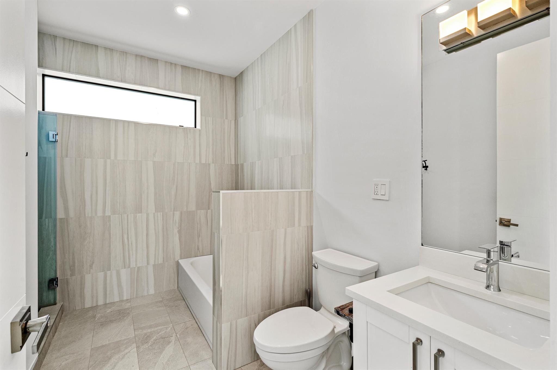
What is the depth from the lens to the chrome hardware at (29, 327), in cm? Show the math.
Edges: (20, 308), (20, 350)
Physical size across the view ≈ 9.4 cm
Size in pixels = 350 - 308 = 42 px
Focal length ≈ 250 px
Depth = focal length × physical size / size in pixels = 250 × 9.4 / 42 = 56.0 cm
